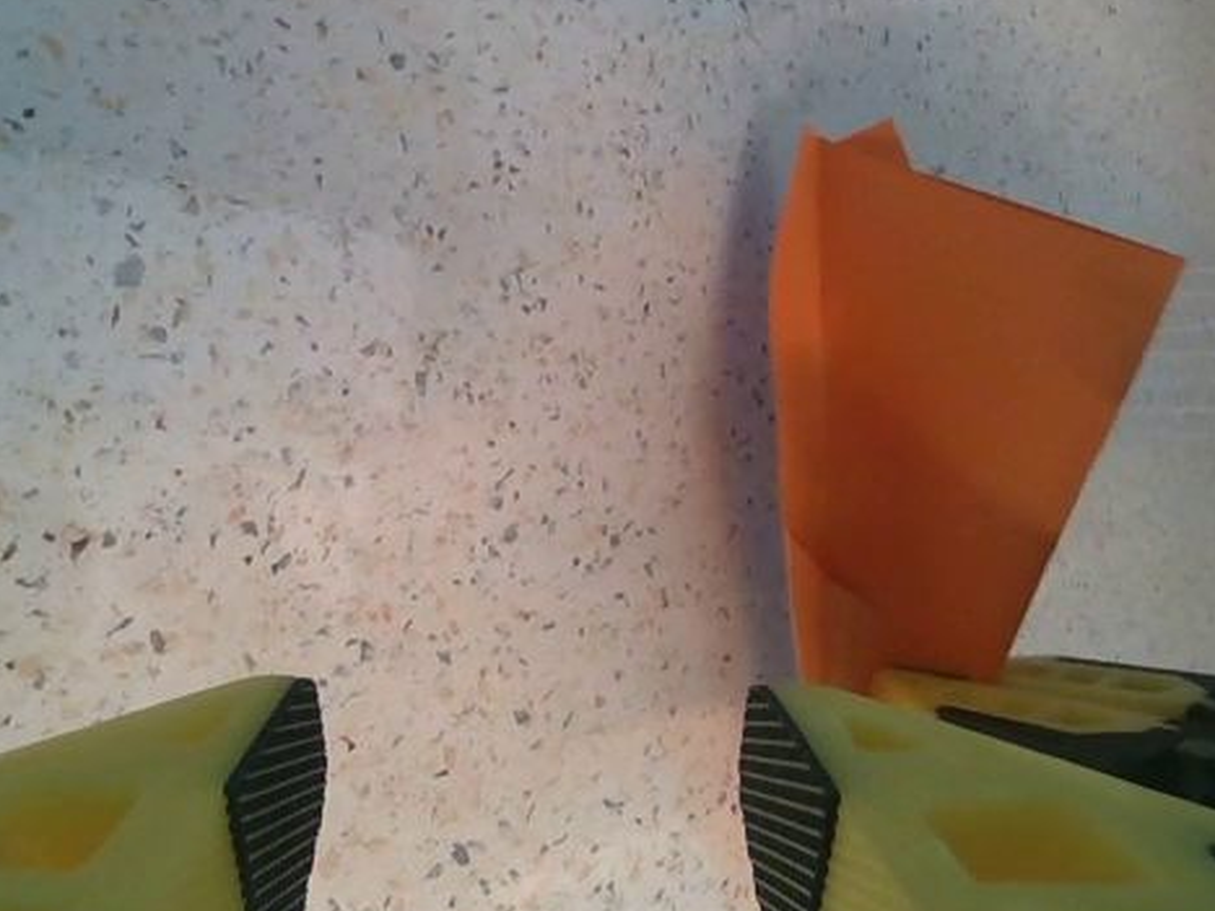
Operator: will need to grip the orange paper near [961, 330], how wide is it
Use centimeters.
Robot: 6.9 cm
